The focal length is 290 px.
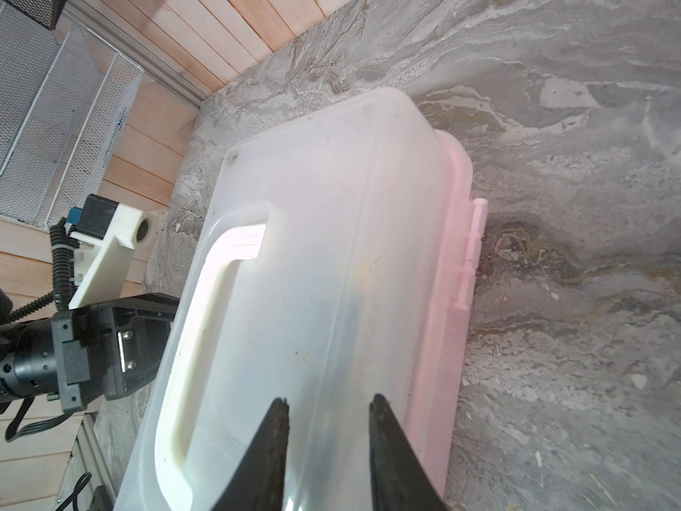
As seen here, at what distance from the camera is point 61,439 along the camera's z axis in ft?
1.850

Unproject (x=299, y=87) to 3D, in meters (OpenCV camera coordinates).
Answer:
(-0.060, -0.226, 0.404)

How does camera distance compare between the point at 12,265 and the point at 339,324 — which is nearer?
the point at 339,324

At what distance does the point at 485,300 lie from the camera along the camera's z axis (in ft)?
0.621

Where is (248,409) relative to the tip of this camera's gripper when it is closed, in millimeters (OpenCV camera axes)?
(-31, 10, 21)

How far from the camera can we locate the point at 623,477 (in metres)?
0.139

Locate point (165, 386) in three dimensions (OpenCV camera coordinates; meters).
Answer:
(-0.098, 0.069, 0.155)

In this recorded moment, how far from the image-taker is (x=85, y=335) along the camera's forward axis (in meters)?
0.193

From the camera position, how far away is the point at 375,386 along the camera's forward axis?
0.098 meters

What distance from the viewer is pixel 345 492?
0.090m

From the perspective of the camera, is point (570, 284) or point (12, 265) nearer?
point (570, 284)

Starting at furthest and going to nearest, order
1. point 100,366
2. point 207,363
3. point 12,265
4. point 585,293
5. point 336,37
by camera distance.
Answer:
1. point 12,265
2. point 336,37
3. point 100,366
4. point 585,293
5. point 207,363

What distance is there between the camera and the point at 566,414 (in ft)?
0.505

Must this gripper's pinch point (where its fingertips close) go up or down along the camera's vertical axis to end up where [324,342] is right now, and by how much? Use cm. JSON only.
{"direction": "up", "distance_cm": 2.1}

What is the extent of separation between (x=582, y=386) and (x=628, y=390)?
16mm

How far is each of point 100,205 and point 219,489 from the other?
8.42 inches

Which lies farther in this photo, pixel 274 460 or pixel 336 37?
pixel 336 37

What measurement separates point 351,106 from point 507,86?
0.163 metres

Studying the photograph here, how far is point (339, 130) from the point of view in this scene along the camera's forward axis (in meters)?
0.125

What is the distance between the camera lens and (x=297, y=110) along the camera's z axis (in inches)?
15.45

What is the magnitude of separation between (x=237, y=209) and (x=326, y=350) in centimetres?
9.8

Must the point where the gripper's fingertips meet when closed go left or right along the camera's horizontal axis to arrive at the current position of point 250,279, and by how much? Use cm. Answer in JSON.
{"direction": "left", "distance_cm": 3.7}

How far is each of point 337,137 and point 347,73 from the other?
0.890ft

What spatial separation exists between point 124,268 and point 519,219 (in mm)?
302

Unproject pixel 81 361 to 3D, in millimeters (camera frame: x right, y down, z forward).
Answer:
(-175, 67, 183)

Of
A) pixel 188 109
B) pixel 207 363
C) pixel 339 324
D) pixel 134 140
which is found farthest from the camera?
pixel 188 109

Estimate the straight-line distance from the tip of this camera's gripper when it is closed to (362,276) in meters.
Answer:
0.045
